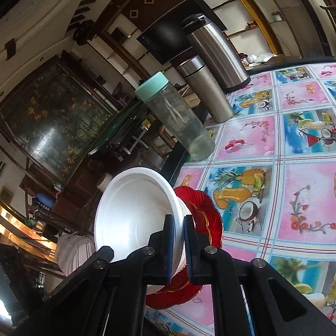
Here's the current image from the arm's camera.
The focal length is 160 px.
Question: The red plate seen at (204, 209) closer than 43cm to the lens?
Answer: yes

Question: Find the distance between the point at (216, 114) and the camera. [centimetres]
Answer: 38.8cm

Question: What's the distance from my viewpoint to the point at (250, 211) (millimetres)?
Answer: 205mm

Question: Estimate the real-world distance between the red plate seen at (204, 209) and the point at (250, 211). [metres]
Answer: 0.069m

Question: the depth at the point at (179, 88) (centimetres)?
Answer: 254.0cm

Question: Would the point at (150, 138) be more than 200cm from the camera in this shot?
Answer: no

